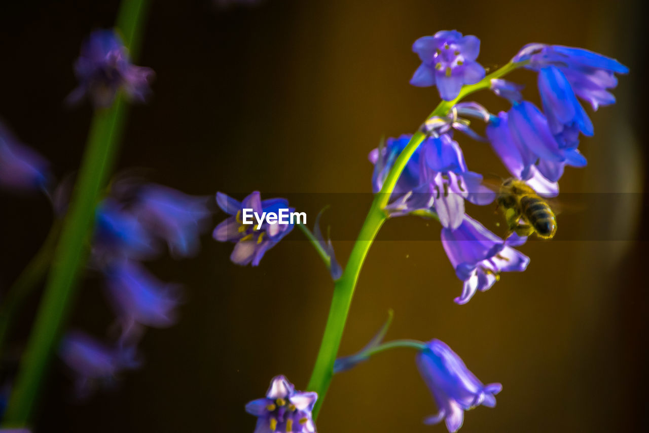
real length of the honeybee seen at column 526, row 210:
1.5 cm.
the drooping blue flower seen at column 577, row 69 distance from the honeybee seen at column 526, row 210:
3.0 cm.
the honeybee seen at column 526, row 210 distance to camera:
15.2 cm.
the drooping blue flower seen at column 577, row 69 camera range:
14.2 cm.
